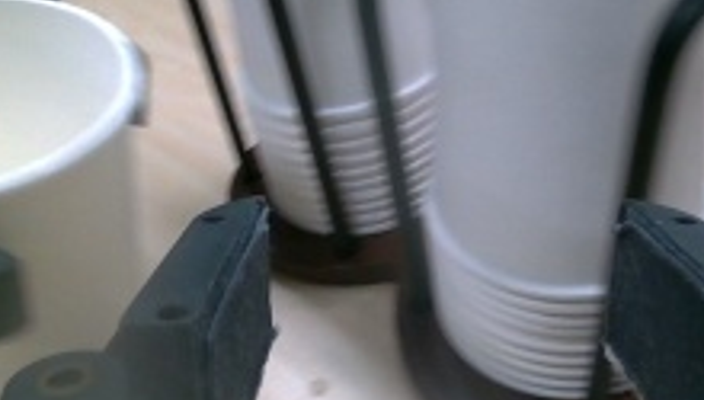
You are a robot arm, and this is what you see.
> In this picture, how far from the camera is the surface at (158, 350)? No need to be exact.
about 7 cm
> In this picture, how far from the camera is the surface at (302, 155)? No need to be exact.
about 23 cm
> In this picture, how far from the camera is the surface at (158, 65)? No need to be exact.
about 41 cm
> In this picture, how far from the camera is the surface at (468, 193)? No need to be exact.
about 16 cm
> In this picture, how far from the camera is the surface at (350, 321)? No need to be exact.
about 24 cm
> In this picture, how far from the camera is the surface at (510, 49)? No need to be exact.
about 13 cm
